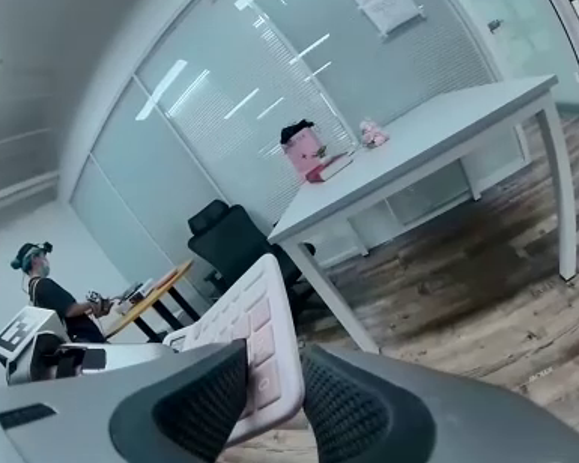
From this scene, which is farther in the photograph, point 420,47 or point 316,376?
point 420,47

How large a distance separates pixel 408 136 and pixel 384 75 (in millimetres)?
829

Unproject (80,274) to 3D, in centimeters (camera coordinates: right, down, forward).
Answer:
(-275.4, 57.6, 229.3)

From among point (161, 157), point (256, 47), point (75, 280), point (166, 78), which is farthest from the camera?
point (75, 280)

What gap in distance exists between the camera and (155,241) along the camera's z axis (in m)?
2.278

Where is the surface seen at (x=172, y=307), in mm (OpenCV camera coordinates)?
(-1483, 975, 2592)

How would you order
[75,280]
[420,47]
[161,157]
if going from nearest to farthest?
[420,47]
[161,157]
[75,280]

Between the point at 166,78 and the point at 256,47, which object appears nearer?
the point at 256,47

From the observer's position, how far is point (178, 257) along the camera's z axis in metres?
2.305

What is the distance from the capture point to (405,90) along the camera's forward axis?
4.199 ft

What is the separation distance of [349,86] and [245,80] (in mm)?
726

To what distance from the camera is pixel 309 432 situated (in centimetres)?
81.8

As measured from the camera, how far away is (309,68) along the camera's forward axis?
133.1cm

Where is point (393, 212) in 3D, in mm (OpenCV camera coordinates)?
(783, -141, 1641)

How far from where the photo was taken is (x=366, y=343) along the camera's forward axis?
3.023 feet

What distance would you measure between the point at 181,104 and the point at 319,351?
2.045m

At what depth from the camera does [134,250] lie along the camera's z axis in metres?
2.435

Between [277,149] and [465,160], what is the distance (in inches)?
52.00

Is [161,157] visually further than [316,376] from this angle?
Yes

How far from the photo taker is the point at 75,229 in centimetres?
241.2

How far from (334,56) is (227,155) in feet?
3.474

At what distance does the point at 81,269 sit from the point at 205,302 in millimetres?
1803

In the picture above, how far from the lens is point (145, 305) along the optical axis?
1.400 m
